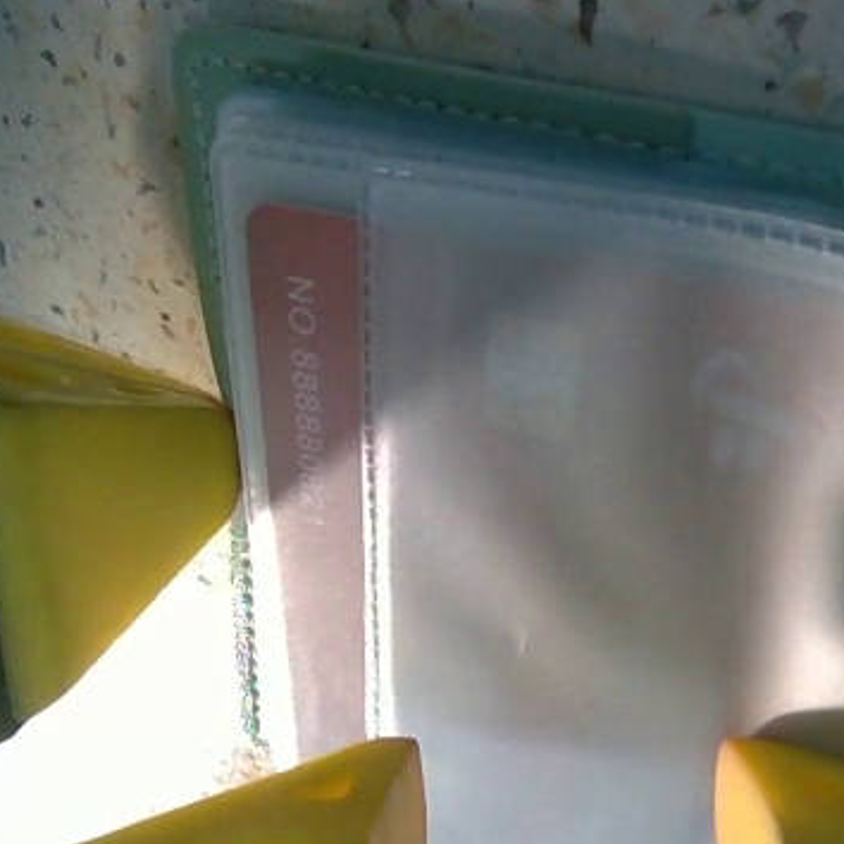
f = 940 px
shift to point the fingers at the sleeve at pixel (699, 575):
right by 0.011 metres, then up by 0.025 metres
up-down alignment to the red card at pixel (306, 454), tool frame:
up by 0.028 metres
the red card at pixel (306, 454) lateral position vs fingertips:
left by 0.028 metres
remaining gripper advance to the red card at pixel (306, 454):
0.018 metres
